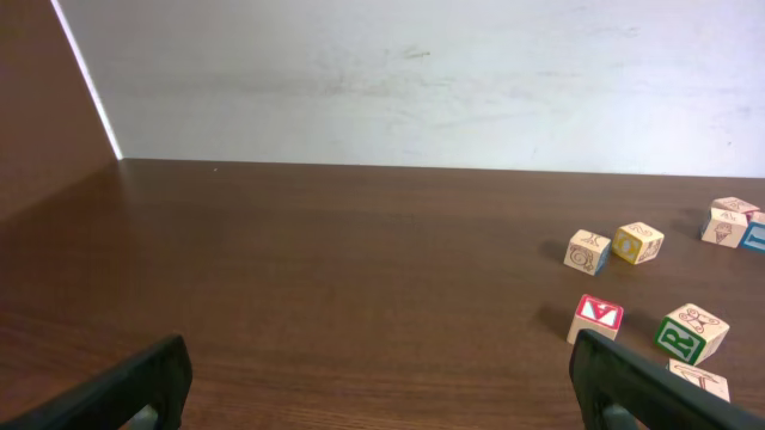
Input: Should the end effector go left or right so it's aligned with the bird block at pixel (599, 314)?
Output: right
Input: How far away from the viewer does the bird block at pixel (599, 314) sit in centimeters? A rough figure will do.
Output: 30
